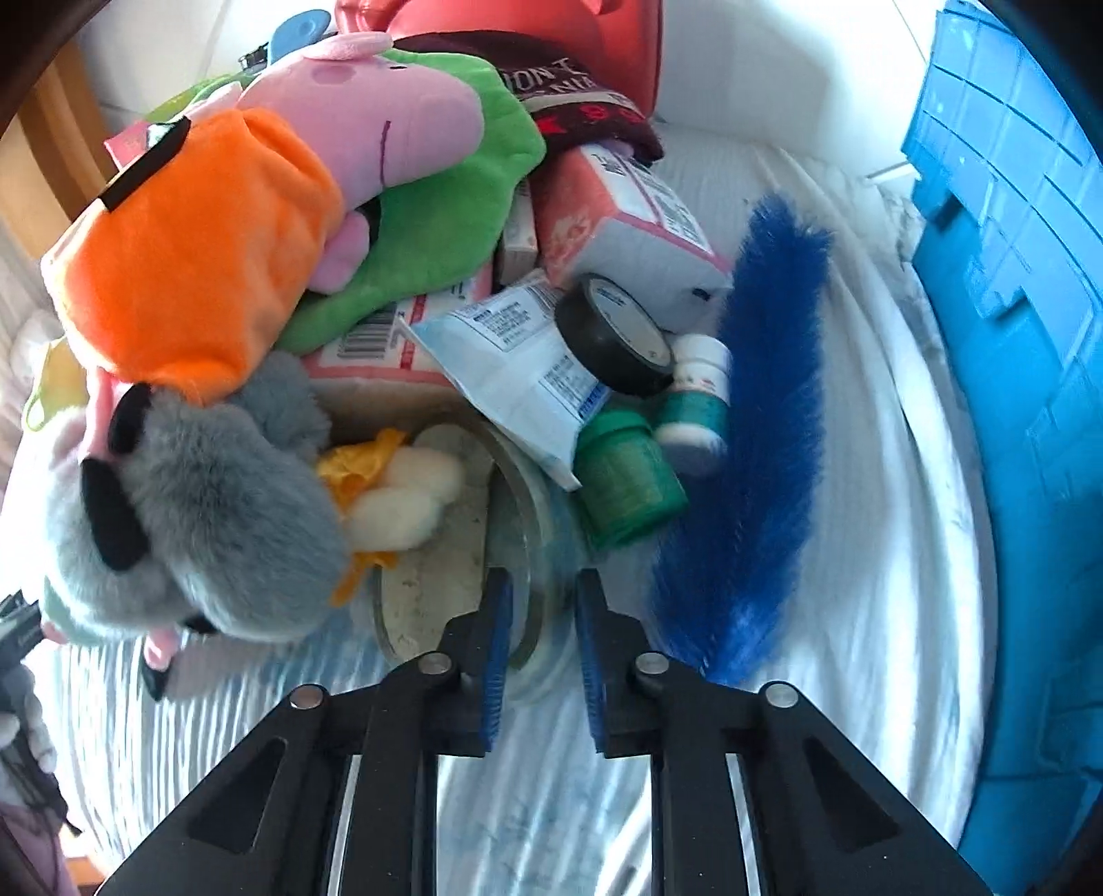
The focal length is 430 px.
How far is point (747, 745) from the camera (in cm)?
6.1
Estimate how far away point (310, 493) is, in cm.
10.3
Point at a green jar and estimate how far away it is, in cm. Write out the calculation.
Location: (627, 475)
Opposite edges: (577, 495), (662, 452)
Size in pixels = sqrt((662 - 577)^2 + (495 - 452)^2) = 95 px
True size: about 3.5 cm
Depth = focal length * true size / size in pixels = 430 * 3.5 / 95 = 15.8 cm
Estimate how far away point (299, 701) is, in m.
0.062
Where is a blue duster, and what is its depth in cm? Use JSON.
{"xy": [766, 428], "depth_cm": 17.5}
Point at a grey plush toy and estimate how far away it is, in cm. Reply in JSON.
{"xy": [200, 510], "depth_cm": 8.2}
